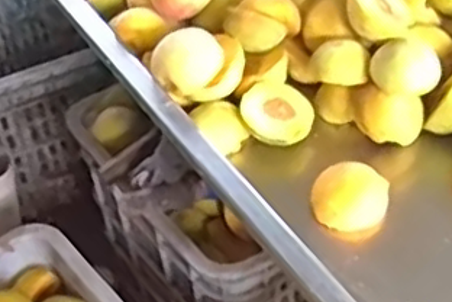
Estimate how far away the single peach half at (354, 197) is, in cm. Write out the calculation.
Edges: (309, 197), (389, 197)
True span: about 6.5 cm
Span in pixels = 389 - 309 = 80 px
Focal length: about 810 px
Distance from the camera = focal length * true span / span in pixels = 810 * 6.5 / 80 = 65.8 cm
